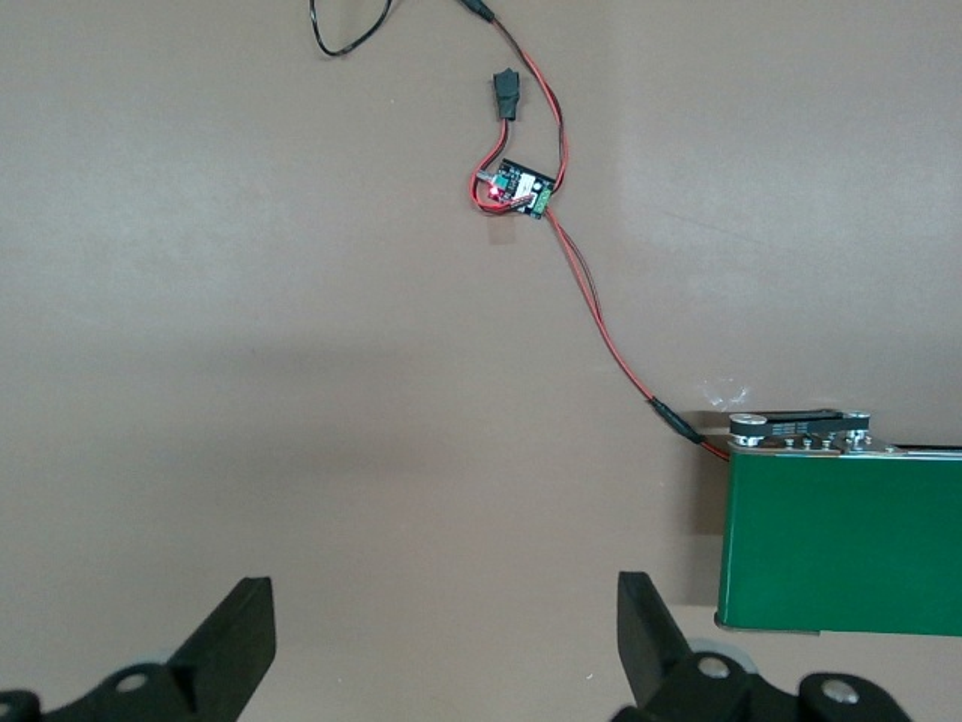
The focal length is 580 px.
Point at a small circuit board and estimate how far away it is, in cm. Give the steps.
Pixel: (516, 181)
Opposite edges: (491, 176), (548, 200)
Span in the image = √((548 − 491)² + (200 − 176)²) = 62 px
Actual span ≈ 5.2 cm
Distance = focal length × actual span ÷ span in the image = 580 × 5.2 ÷ 62 = 48.6 cm
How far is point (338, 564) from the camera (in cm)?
56.3
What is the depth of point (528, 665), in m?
0.570
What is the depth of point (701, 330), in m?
0.510
